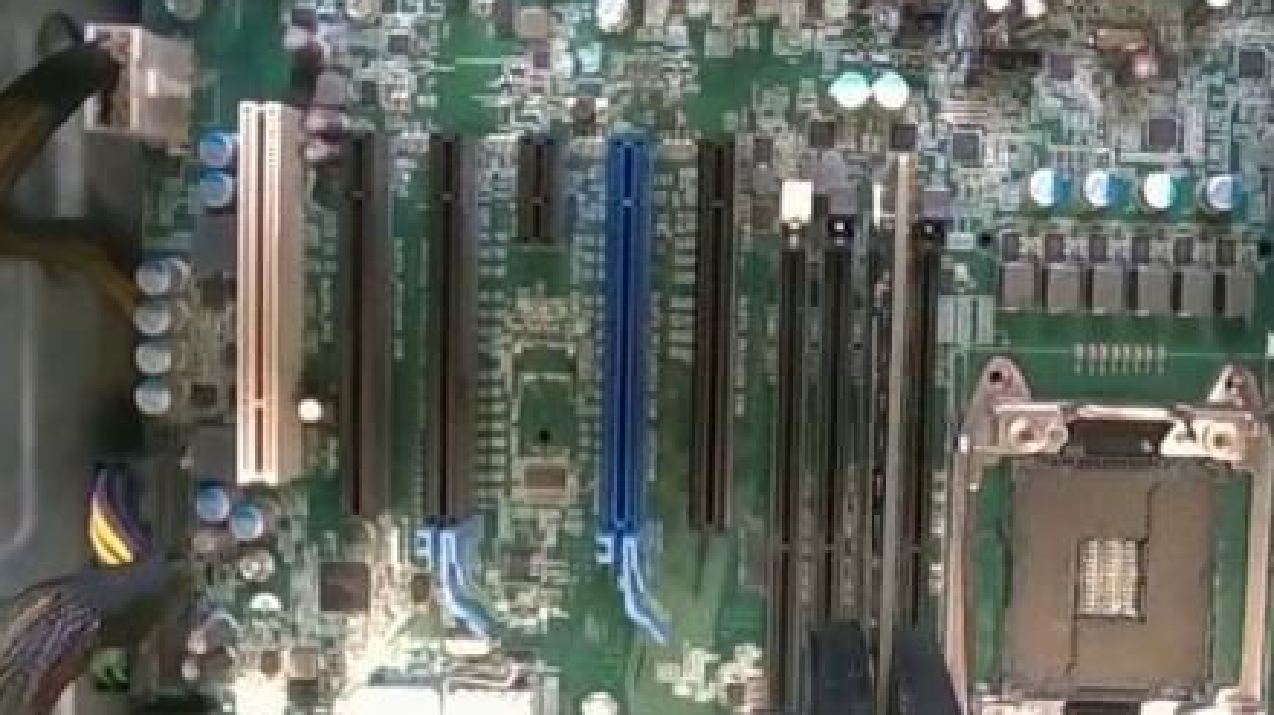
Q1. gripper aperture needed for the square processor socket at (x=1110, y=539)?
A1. To grasp the square processor socket at (x=1110, y=539), the gripper must open about 4.8 cm.

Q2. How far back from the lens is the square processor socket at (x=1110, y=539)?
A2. The photo places the square processor socket at (x=1110, y=539) at a depth of 26.9 cm.

